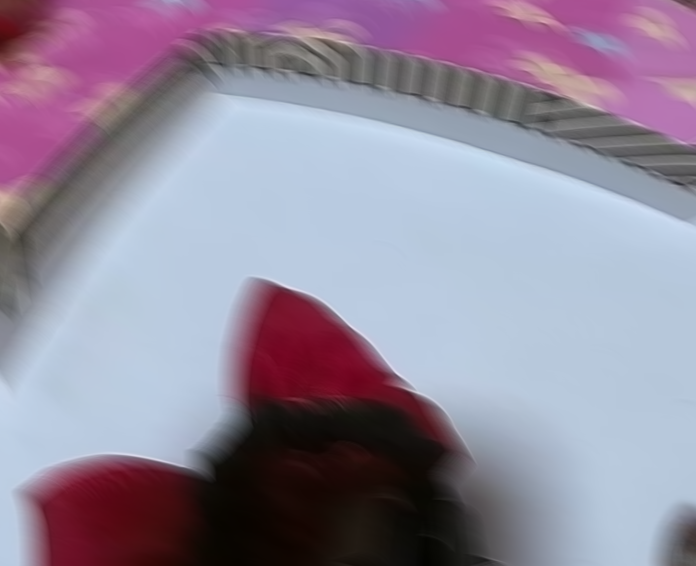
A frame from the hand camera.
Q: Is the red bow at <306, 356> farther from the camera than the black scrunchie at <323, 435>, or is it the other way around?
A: the red bow
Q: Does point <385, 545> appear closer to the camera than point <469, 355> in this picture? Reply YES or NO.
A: YES
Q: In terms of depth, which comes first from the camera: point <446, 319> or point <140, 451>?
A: point <140, 451>
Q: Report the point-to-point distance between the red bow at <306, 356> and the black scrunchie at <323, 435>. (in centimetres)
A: 3.3 cm
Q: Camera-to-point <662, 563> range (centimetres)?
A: 11.5 cm
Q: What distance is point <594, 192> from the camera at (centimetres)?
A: 20.4 cm
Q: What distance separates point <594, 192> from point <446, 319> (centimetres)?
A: 9.4 cm
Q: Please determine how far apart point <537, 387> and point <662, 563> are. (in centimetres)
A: 6.5 cm
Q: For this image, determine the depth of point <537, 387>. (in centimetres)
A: 15.1 cm
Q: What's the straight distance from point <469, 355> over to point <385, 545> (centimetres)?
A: 7.6 cm
